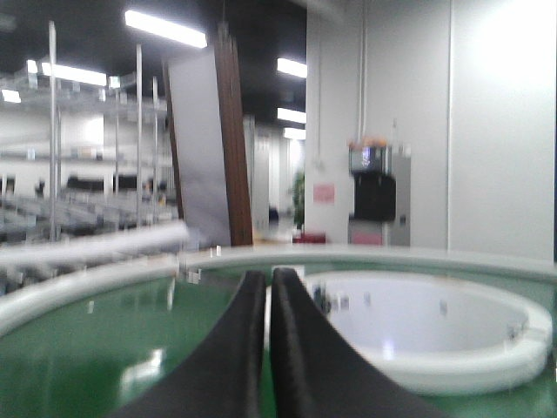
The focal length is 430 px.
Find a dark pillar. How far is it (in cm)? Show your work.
Position in the image: (231, 140)
Edges: (222, 135), (243, 134)
Size in the image = √((243 − 222)² + (135 − 134)²) = 21 px
True size ≈ 10.5 cm
Depth = focal length × true size ÷ size in the image = 430 × 10.5 ÷ 21 = 215.0 cm
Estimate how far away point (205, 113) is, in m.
2.133
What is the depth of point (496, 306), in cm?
98.9
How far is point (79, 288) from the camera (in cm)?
107.5
